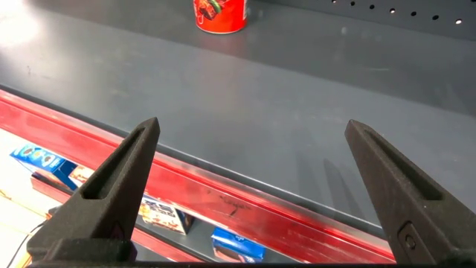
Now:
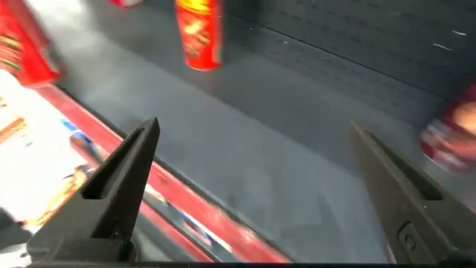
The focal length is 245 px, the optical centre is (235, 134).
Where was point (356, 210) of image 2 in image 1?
out of view
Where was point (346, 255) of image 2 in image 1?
out of view
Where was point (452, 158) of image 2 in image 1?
out of view
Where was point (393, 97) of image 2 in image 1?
[465, 38]
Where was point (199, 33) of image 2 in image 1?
out of view
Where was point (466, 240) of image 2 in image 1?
on the gripper
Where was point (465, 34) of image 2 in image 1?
out of view
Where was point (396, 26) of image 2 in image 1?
out of view
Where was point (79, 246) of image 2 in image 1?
on the gripper
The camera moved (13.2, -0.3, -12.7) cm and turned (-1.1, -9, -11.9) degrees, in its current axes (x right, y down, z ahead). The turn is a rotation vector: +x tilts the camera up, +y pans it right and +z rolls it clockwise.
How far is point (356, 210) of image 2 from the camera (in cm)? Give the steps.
Same point in image 1: out of view, so can't triangulate
Depth by eye ≈ 29.8 cm
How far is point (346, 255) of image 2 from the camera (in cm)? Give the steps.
Same point in image 1: out of view, so can't triangulate
Depth by eye ≈ 26.7 cm
